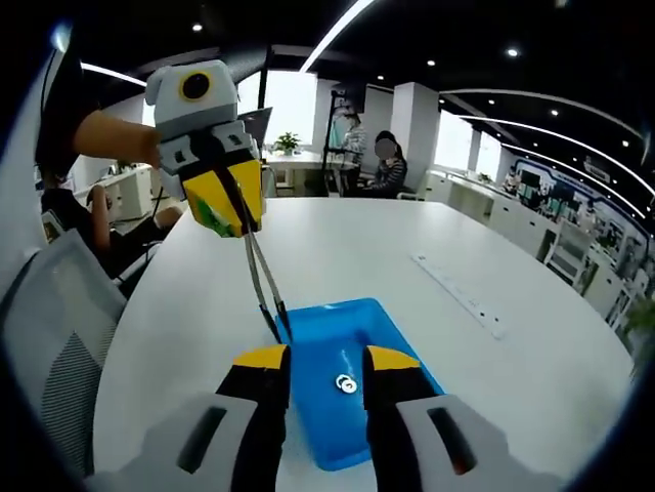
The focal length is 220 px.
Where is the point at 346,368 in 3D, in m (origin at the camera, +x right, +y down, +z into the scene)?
(0.020, 0.132, 0.216)

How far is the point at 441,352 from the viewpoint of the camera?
0.782 ft

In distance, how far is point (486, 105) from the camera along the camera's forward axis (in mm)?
3048

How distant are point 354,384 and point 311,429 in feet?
0.222

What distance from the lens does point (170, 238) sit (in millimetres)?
438

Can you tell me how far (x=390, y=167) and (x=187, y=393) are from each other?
2217 millimetres

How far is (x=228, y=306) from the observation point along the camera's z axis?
0.923ft

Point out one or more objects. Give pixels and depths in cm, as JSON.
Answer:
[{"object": "washer", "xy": [346, 385], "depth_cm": 19.3}, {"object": "container", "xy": [353, 429], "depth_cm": 15.0}]

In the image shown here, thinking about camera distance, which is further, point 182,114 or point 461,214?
point 461,214

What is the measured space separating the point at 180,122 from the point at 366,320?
288 millimetres

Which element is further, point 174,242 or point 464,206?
point 464,206

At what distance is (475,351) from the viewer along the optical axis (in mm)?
234

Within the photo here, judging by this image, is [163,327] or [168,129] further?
[163,327]

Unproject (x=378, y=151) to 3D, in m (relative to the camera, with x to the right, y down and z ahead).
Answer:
(0.512, -1.018, 2.023)

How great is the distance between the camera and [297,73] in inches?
129.03

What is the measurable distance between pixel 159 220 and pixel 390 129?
180.28 inches

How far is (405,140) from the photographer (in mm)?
3661

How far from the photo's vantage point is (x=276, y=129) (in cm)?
374.5
